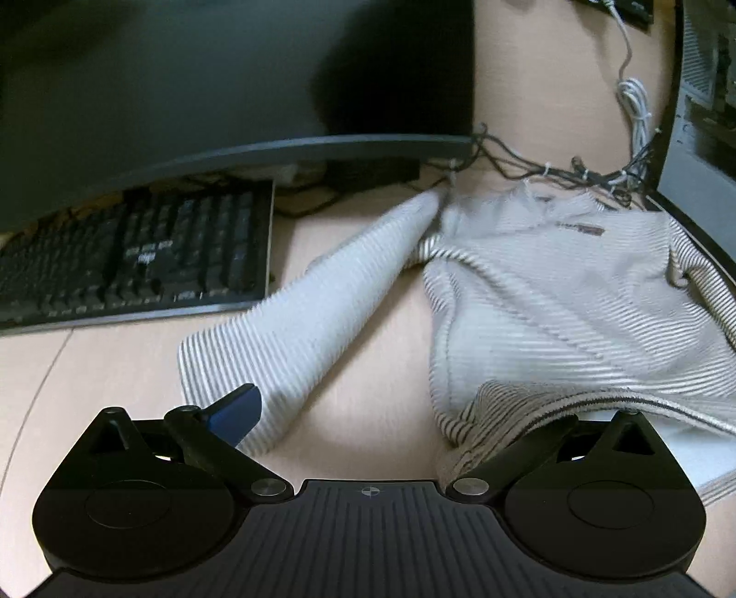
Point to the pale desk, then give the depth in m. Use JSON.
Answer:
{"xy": [382, 368], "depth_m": 0.213}

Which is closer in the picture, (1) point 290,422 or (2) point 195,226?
(1) point 290,422

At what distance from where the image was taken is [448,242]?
26.0cm

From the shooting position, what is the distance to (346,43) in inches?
7.33

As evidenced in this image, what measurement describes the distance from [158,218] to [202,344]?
6.24 inches

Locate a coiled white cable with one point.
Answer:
[635, 101]

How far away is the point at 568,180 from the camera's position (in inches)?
16.35

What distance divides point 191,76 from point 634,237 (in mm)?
421

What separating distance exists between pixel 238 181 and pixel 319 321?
175 millimetres

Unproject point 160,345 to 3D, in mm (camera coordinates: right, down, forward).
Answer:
(-154, 31, 224)

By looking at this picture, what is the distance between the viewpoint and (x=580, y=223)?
269 millimetres

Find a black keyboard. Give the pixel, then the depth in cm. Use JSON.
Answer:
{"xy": [138, 258], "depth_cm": 23.9}

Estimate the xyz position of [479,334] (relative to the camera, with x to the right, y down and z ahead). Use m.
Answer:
(0.067, 0.019, 0.200)

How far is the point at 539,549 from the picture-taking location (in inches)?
1.52

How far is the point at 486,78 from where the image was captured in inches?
14.14

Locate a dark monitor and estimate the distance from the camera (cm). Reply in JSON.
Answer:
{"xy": [184, 92], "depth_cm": 19.8}

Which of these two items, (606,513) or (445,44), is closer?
(606,513)

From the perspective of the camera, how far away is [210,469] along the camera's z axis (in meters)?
0.067

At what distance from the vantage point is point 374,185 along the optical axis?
38.9 cm

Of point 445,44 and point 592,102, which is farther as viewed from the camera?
point 592,102

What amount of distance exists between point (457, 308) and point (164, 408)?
0.666 feet
